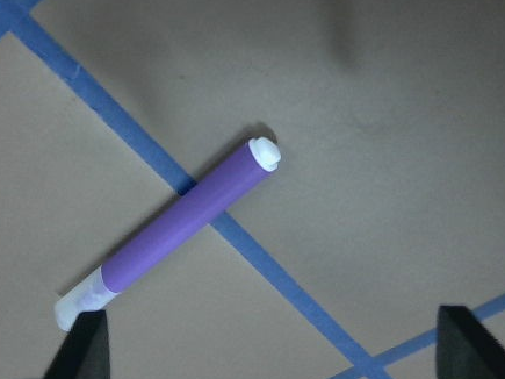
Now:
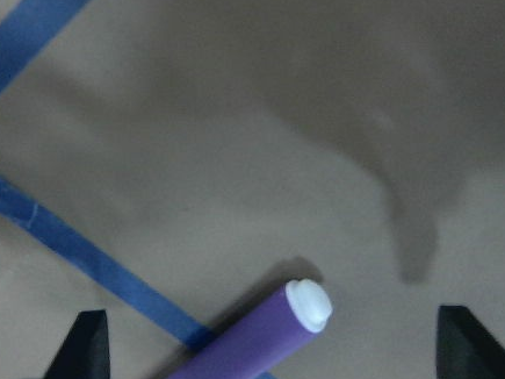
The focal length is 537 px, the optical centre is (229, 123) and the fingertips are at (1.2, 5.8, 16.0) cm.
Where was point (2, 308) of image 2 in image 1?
[42, 152]
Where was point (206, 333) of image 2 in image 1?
[190, 182]
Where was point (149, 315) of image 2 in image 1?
[149, 163]
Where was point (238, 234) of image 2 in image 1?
[218, 98]
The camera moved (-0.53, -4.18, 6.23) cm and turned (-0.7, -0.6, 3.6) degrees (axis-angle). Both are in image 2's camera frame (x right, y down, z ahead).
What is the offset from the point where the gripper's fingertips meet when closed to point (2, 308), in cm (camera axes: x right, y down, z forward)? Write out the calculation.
In image 1: (42, 152)
Lens distortion: small
Corrected for the turn = (42, 152) rotated by (0.7, 0.6, -3.6) degrees = (50, 157)
Disparity in y = 157 - 308 = -151 px
Pixels from centre = 157 - 123 = 34 px
Depth = (focal length × move down - pixels from centre × move ahead) / disparity = (537 × (-4.18) - 34 × 6.23) / (-151) = (-2244.66 - 211.82) / (-151) = -2456.48 / (-151) = 16.3 cm
Right of the camera = (x - centre x) × depth / focal length = (2 - 229) × 16.3 / 537 = -6.9 cm
Down from the camera = (y - centre y) × depth / focal length = (308 - 123) × 16.3 / 537 = 5.6 cm
Offset = (right, down, depth) - fingertips = (-6.9, 5.6, 16.3) - (1.2, 5.8, 16.0) = (-8.1, -0.2, 0.3) cm
Between the fingers? no
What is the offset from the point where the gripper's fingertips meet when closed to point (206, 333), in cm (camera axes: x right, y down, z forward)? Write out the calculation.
In image 1: (190, 182)
Lens distortion: small
Corrected for the turn = (190, 182) rotated by (0.7, 0.6, -3.6) degrees = (199, 177)
Disparity in y = 177 - 333 = -156 px
Pixels from centre = 177 - 123 = 54 px
Depth = (focal length × move down - pixels from centre × move ahead) / disparity = (537 × (-4.18) - 54 × 6.23) / (-156) = (-2244.66 - 336.42) / (-156) = -2581.08 / (-156) = 16.5 cm
Right of the camera = (x - centre x) × depth / focal length = (206 - 229) × 16.5 / 537 = -0.7 cm
Down from the camera = (y - centre y) × depth / focal length = (333 - 123) × 16.5 / 537 = 6.5 cm
Offset = (right, down, depth) - fingertips = (-0.7, 6.5, 16.5) - (1.2, 5.8, 16.0) = (-1.9, 0.7, 0.5) cm
Between the fingers? yes
